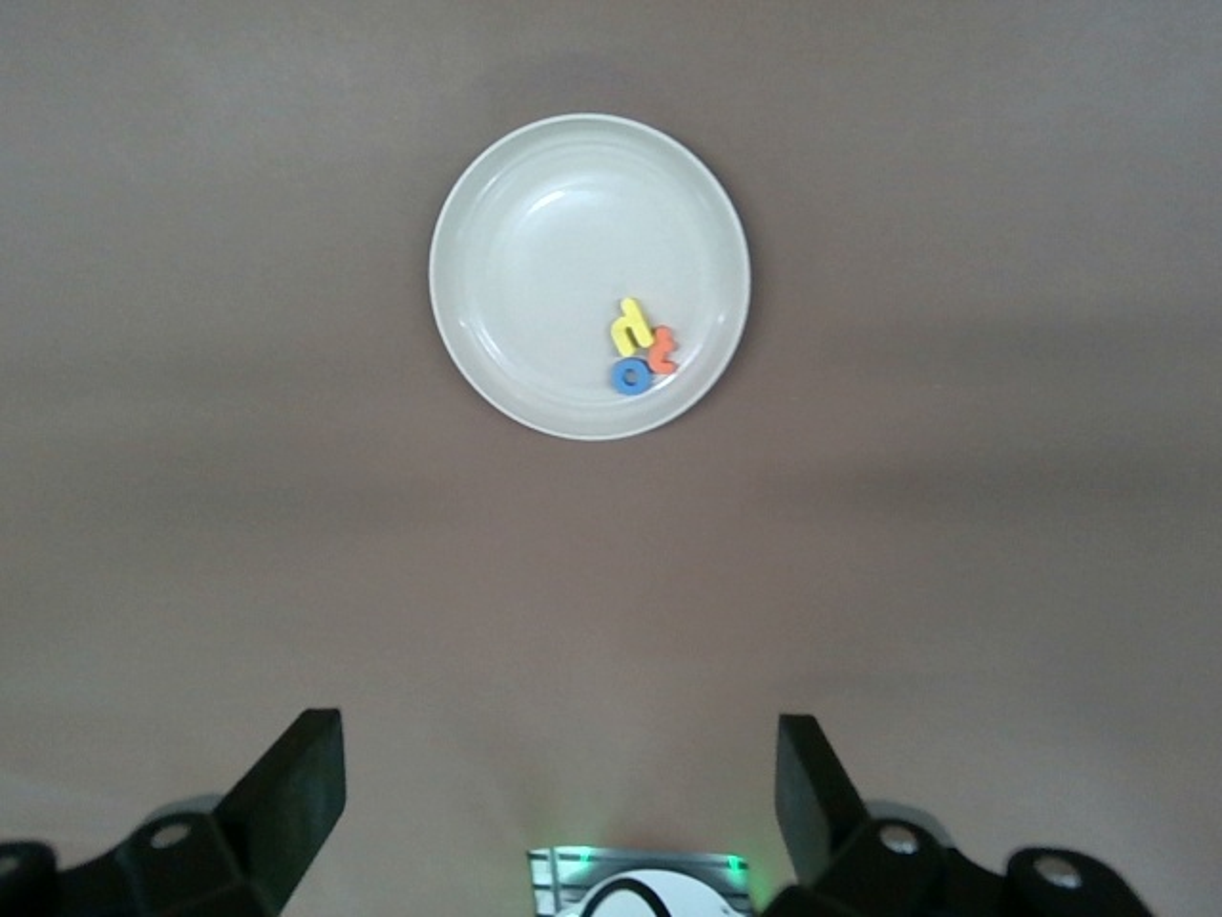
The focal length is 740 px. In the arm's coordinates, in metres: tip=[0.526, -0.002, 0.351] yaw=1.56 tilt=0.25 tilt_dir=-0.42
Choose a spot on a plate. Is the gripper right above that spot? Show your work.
Plate: pixel (583, 214)
Spot straight below the gripper: (646, 376)
Error right in the image ≈ -0.039 m
Error up in the image ≈ 0.101 m
Image right, in the arm's axes = (cos(yaw), sin(yaw)) = (cos(1.56), sin(1.56)) = (0.011, 1.000)
Image up, in the arm's axes = (-sin(yaw), cos(yaw)) = (-1.000, 0.011)
Move = error right * image right + error up * image up = -0.039 * (0.011, 1.000) + 0.101 * (-1.000, 0.011) = (-0.101, -0.038) m
Target = tip + move = (0.526, -0.002) + (-0.101, -0.038) = (0.425, -0.040) m
Distance to move = sqrt((-0.101)^2 + (-0.038)^2) = 0.108 m
Lined up (within 0.02 m)? 0.108 >= 0.02, so no
